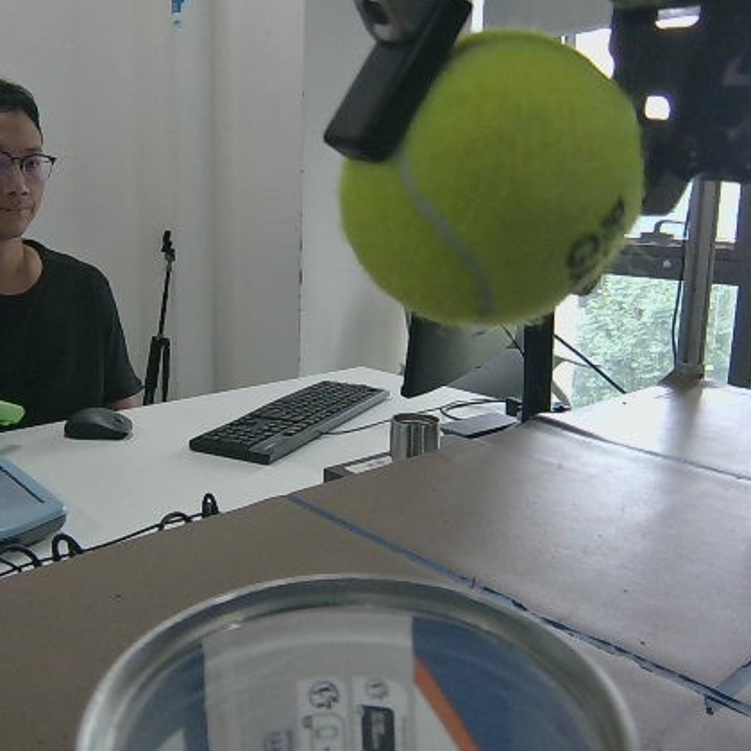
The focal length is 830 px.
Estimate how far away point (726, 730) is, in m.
0.448
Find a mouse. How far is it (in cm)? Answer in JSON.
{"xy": [99, 424], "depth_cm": 129.2}
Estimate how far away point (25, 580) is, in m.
0.613
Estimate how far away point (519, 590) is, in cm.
60.5
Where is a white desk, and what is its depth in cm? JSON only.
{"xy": [245, 476], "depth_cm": 113.2}
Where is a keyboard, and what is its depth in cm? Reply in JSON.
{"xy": [288, 421], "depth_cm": 133.8}
